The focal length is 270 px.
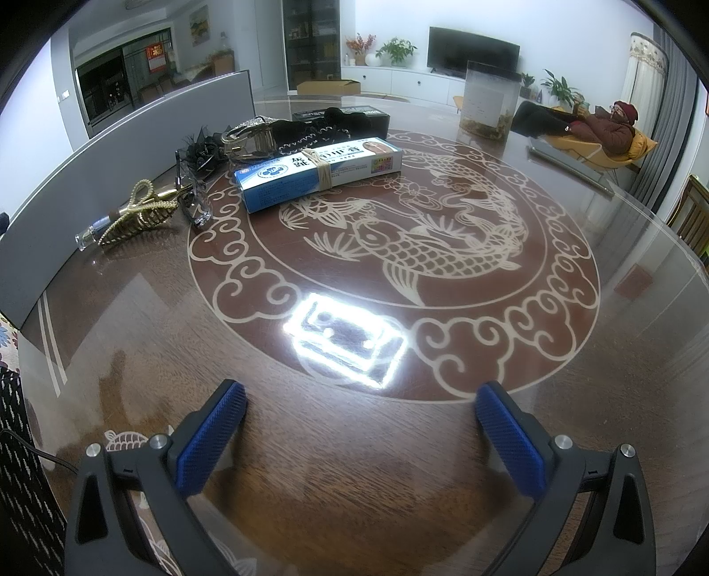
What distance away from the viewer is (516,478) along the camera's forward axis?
0.207 ft

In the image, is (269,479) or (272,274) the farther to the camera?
(272,274)

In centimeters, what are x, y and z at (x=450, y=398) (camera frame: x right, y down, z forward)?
(4.1, 4.2, 11.2)

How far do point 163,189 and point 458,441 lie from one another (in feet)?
1.195

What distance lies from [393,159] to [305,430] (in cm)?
21.8

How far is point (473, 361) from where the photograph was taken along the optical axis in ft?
0.401

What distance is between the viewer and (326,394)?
0.374 feet

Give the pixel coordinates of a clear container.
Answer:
[489, 100]

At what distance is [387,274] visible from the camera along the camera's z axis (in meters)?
0.154

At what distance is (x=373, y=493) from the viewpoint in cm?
8.9

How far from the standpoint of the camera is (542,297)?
14.5cm

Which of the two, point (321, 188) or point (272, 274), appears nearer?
point (272, 274)

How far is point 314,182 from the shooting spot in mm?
197

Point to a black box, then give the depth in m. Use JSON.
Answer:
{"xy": [378, 122], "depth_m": 0.255}

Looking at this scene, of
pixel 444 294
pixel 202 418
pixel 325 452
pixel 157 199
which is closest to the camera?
pixel 202 418

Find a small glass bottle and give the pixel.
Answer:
(95, 233)

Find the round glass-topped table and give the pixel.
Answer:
[553,354]

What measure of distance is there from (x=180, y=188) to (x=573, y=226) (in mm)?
392

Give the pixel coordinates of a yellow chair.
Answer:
[641, 147]

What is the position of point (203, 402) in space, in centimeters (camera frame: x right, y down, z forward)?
(-7.4, 4.7, 10.8)

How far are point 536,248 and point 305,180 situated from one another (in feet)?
0.602

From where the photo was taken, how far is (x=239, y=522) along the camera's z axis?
0.254 feet
